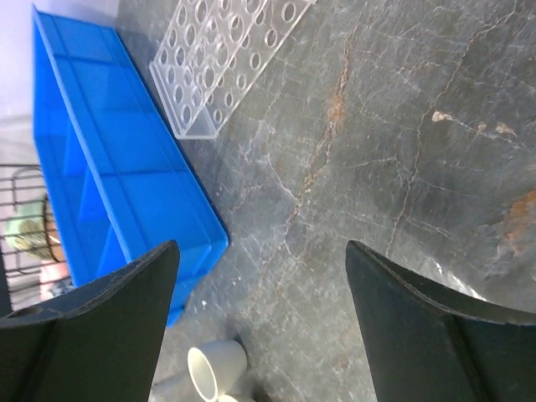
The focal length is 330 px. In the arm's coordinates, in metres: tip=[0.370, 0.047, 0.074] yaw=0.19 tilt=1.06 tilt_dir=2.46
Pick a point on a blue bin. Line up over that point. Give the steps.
Blue bin: at (126, 193)
Going straight down, the gripper lands at: (342, 227)
Gap right in the picture ≈ -0.150 m
Gap up in the picture ≈ 0.015 m
Picture right, in the arm's axes = (cos(yaw), sin(yaw)) = (cos(0.19), sin(0.19)) = (0.982, 0.189)
Picture up, in the arm's axes = (-sin(yaw), cos(yaw)) = (-0.189, 0.982)
Move = gap right · picture right + gap up · picture up = -0.150 · (0.982, 0.189) + 0.015 · (-0.189, 0.982) = (-0.150, -0.014) m
New position = tip + move = (0.370, 0.047) + (-0.150, -0.014) = (0.220, 0.033) m
Length of the move = √((-0.150)² + (-0.014)²) = 0.151 m
Lined up already (within 0.02 m)? 0.151 ≥ 0.02, so no
